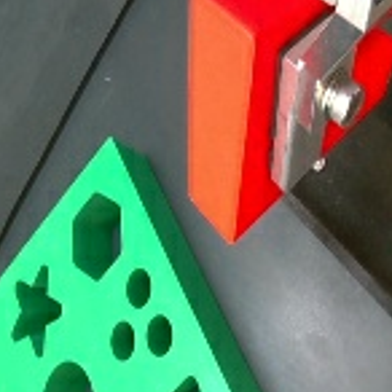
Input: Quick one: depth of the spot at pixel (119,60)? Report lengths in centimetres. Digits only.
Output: 42.1
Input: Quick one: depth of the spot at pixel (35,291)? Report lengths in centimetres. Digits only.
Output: 38.8
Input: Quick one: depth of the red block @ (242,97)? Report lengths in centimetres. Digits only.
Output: 11.7
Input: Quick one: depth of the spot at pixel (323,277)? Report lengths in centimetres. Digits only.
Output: 30.1
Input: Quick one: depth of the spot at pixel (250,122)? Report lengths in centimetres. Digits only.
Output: 12.2
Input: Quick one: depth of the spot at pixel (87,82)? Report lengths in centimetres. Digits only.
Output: 43.6
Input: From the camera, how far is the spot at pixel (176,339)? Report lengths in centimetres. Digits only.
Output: 29.4
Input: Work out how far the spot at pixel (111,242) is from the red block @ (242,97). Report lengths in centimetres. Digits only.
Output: 28.9
